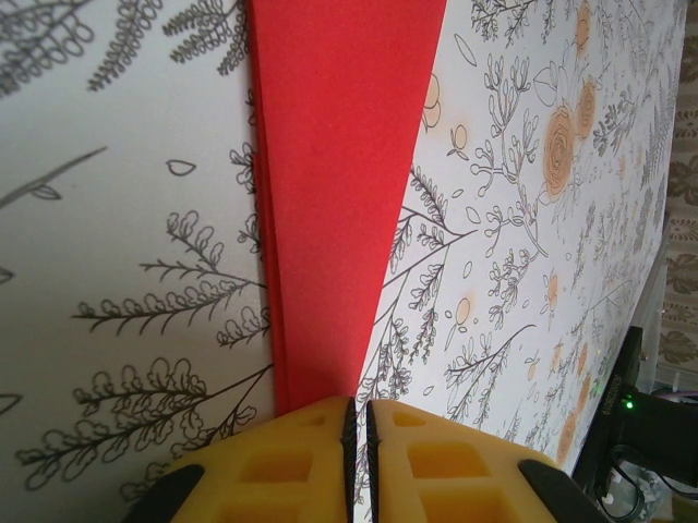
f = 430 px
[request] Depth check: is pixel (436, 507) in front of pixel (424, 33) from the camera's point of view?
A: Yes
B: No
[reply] A
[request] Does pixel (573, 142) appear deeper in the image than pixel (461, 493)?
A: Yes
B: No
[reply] A
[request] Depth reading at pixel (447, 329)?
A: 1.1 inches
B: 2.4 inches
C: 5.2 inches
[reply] C
